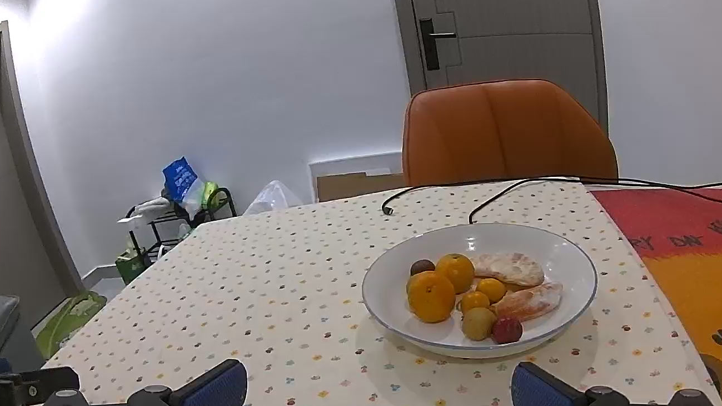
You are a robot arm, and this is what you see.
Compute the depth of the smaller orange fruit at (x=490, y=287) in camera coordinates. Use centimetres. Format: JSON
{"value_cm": 36.5}

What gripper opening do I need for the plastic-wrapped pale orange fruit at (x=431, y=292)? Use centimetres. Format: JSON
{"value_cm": 4.1}

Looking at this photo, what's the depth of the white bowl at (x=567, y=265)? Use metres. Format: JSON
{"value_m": 0.366}

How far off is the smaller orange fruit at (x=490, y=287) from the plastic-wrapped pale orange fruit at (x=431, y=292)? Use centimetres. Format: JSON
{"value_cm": 5.8}

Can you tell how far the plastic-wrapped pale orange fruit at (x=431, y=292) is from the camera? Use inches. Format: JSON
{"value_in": 13.8}

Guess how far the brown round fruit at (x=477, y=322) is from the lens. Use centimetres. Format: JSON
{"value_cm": 32.5}

